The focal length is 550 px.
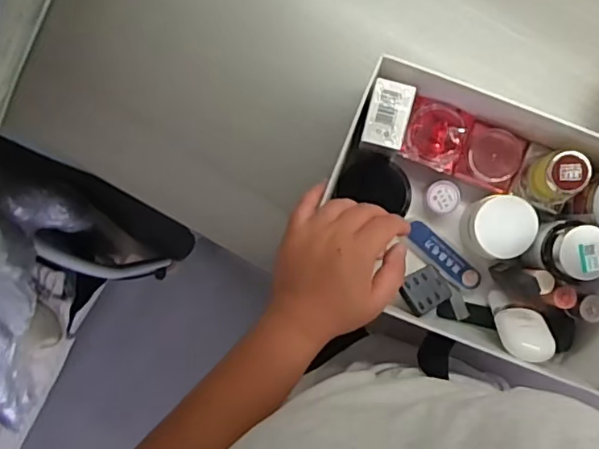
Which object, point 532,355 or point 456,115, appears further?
point 456,115

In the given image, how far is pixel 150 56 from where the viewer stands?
1.950 ft

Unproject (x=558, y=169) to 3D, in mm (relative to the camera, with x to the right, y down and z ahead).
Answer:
(227, -47, 475)

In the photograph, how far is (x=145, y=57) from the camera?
595 millimetres

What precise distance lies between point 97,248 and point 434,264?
0.78 m

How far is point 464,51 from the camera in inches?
22.75

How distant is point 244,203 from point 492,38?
0.31 metres

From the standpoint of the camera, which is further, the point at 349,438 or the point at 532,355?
the point at 532,355

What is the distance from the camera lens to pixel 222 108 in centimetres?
60.0

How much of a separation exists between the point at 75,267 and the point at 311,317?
0.71 meters

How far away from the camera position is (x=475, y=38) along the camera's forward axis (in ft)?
1.90

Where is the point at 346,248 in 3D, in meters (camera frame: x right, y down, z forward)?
(0.038, 0.020, 0.435)

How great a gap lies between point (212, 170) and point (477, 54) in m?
0.30

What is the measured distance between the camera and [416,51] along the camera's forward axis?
0.58m

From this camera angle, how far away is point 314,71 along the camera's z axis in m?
0.59

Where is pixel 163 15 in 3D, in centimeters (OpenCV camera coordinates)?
(-13.8, -21.2, 59.3)

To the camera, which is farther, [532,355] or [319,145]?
[319,145]

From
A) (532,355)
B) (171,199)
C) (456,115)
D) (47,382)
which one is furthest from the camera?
(47,382)

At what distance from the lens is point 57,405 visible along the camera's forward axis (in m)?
1.46

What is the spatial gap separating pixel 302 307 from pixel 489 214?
0.669 feet

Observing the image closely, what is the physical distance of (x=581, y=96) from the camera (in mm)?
565

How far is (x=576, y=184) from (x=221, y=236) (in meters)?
0.35

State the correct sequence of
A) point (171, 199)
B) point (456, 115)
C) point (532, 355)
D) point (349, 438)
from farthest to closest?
1. point (171, 199)
2. point (456, 115)
3. point (532, 355)
4. point (349, 438)
